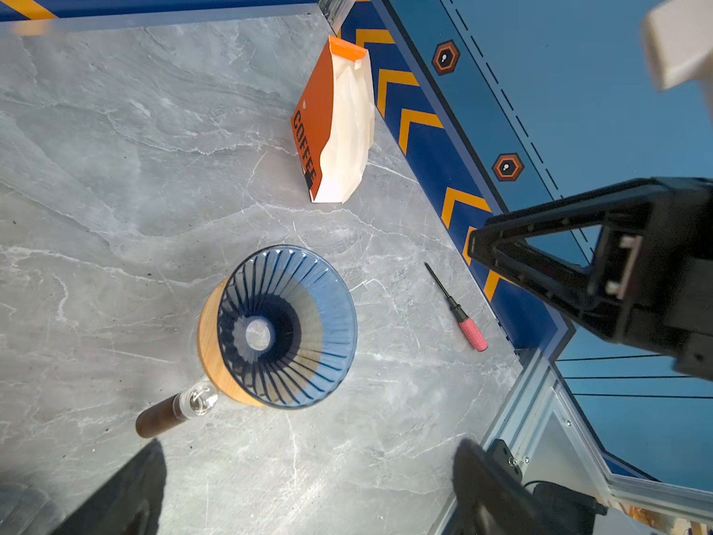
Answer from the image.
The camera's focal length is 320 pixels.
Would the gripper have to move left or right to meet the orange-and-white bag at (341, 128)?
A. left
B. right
B. right

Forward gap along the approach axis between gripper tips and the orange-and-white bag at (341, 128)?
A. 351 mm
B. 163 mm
A. 351 mm

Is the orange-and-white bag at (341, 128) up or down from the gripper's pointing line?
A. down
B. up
B. up

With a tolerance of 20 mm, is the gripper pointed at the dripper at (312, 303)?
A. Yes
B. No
B. No

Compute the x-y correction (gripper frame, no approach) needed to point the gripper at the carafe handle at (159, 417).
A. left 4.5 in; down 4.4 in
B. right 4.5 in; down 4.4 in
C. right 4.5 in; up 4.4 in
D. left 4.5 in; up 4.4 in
A. left 4.5 in; down 4.4 in

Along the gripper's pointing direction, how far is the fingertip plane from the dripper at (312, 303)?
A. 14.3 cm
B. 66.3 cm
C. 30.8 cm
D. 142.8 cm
A. 14.3 cm

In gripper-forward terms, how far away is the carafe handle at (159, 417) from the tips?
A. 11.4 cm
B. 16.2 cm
A. 11.4 cm

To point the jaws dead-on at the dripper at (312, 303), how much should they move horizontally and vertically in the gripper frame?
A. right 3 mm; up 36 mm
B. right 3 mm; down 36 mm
B. right 3 mm; down 36 mm

